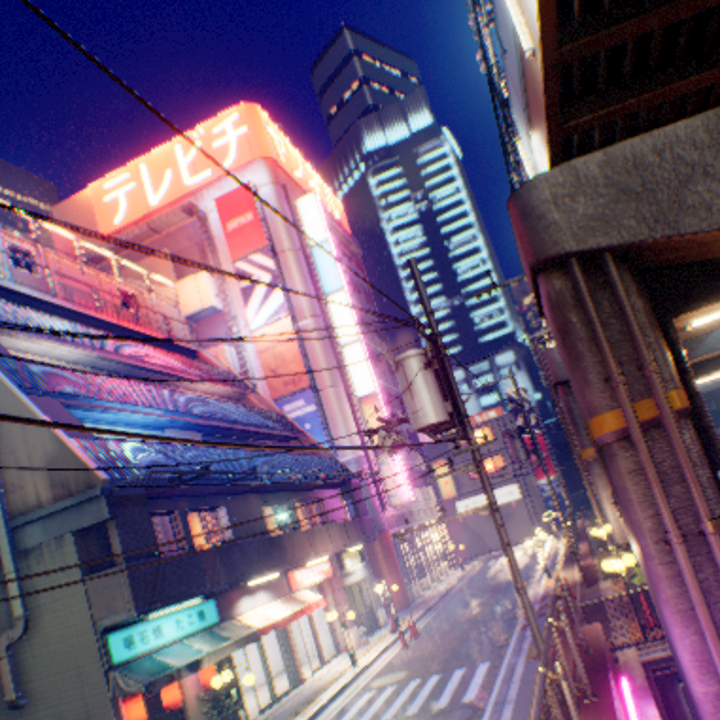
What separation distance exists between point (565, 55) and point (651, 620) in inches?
440

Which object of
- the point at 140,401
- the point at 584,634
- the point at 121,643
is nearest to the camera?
the point at 584,634

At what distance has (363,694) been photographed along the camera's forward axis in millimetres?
17508

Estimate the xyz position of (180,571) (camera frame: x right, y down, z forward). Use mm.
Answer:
(-4587, 5487, 15233)

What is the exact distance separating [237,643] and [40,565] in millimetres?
5608

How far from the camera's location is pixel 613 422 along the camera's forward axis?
9915 mm

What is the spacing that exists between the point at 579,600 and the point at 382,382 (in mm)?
26818

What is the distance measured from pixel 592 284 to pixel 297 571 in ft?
55.5

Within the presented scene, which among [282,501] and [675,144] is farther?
[282,501]

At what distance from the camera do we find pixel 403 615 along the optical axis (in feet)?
98.8

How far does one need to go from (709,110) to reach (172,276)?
33650 millimetres

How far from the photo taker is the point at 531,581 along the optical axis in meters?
29.2

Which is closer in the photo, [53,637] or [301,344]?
[53,637]

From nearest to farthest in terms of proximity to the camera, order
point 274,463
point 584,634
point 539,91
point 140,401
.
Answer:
point 539,91 < point 584,634 < point 140,401 < point 274,463

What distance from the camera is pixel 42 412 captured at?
50.5 feet

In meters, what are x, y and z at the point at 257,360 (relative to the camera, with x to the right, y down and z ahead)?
(-6.18, 0.23, 38.01)

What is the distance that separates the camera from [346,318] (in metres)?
38.4

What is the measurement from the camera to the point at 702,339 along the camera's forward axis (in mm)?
21834

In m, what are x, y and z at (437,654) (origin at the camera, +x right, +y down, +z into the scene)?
(2.69, 10.24, 19.64)

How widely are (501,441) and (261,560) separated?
41331mm

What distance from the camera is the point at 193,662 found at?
48.3 ft

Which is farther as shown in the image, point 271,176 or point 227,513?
point 271,176

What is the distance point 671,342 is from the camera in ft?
35.1
